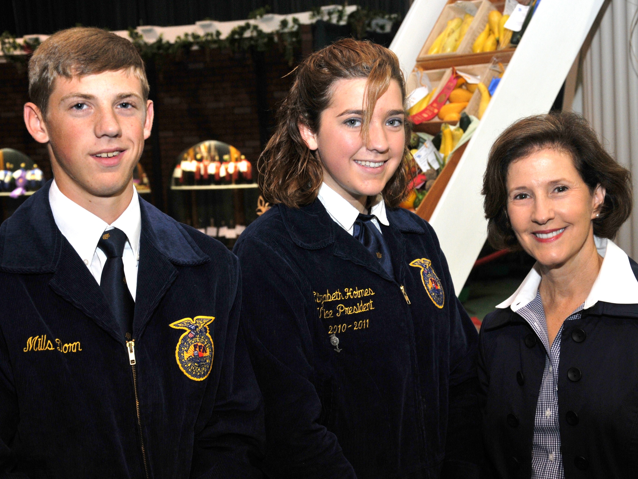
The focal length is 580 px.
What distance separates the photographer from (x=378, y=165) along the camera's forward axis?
1451 mm

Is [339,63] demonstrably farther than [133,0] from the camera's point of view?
No

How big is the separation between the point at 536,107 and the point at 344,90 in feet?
5.77

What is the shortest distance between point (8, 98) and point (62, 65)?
8.64 metres

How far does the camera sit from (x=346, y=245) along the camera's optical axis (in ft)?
4.76

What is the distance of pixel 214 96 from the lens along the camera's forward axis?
8.04 m

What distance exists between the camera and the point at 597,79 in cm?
309

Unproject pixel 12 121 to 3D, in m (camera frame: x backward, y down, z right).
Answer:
(-8.64, -1.76, -4.59)

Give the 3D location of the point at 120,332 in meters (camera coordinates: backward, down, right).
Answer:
(-1.15, 0.18, -0.40)

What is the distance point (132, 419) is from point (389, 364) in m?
0.60

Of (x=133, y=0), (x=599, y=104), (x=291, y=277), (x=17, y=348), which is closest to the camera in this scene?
(x=17, y=348)

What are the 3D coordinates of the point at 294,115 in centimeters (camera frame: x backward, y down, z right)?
(-155, -33, -7)

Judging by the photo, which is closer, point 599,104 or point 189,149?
point 599,104

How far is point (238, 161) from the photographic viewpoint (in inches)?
319

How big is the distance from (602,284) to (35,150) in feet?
29.1

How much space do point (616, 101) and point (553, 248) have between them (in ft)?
6.33

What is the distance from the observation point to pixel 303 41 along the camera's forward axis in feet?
24.0

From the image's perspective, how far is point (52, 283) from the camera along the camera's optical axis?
113 centimetres

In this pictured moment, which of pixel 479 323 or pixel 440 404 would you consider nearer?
pixel 440 404

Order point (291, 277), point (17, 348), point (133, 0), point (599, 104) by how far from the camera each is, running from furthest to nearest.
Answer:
point (133, 0), point (599, 104), point (291, 277), point (17, 348)

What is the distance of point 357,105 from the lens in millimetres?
1407

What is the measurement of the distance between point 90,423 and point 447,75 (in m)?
2.85

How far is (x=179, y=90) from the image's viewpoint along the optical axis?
8.09 metres
